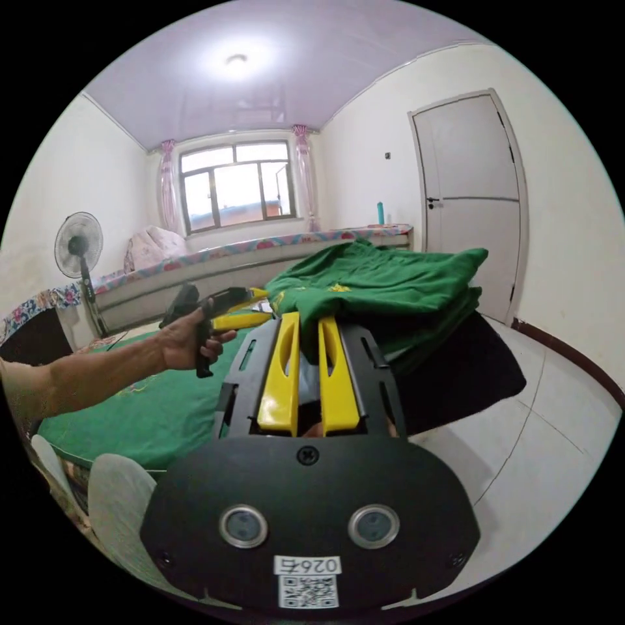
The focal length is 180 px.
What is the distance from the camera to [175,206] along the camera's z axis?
2476 millimetres

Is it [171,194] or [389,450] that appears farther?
[171,194]

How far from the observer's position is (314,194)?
11.094 feet

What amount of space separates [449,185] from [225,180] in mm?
3786

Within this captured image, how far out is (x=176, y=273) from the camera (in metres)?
1.339

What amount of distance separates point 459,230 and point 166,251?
3.800 m

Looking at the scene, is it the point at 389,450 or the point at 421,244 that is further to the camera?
the point at 421,244

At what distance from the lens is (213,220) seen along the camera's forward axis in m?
3.087

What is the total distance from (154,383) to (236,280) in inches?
49.67

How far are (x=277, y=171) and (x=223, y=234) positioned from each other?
175.8 cm

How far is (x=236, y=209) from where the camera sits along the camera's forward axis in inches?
125.47

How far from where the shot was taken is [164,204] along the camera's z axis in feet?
7.556

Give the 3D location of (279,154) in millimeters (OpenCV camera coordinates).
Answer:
(-703, -3409, 2911)

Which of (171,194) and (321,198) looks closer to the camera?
(171,194)

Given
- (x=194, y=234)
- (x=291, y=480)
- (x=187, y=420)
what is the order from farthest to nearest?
(x=194, y=234) > (x=187, y=420) > (x=291, y=480)

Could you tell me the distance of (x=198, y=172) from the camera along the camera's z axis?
250.5 centimetres

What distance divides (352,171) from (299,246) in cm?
220.0

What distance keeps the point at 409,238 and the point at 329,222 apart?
7.294 feet

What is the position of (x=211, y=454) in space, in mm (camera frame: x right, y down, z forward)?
(-32, 43, 42)

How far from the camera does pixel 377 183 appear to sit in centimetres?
219.4

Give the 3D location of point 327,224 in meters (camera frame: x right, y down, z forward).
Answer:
(0.318, -2.073, 3.788)

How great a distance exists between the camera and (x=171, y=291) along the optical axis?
1370 mm

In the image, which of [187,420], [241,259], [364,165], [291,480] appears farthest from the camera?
[364,165]
